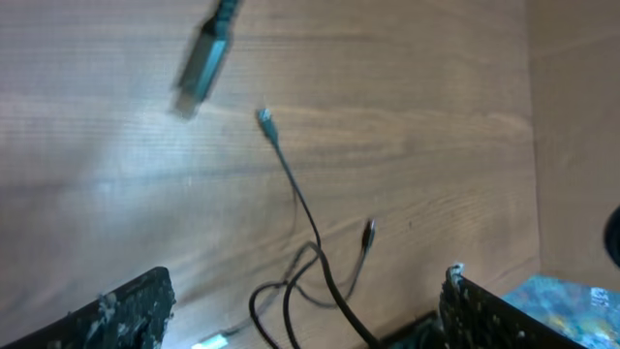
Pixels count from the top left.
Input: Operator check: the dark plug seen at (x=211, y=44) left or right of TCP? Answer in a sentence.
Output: Compared with the jaws, the dark plug seen at (x=211, y=44) is off to the left.
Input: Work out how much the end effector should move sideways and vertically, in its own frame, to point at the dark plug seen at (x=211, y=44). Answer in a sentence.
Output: To center the dark plug seen at (x=211, y=44) on the tool axis, the gripper moves 11.3 cm to the left and 4.9 cm up.
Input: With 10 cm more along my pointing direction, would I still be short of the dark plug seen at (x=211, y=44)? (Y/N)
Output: Y
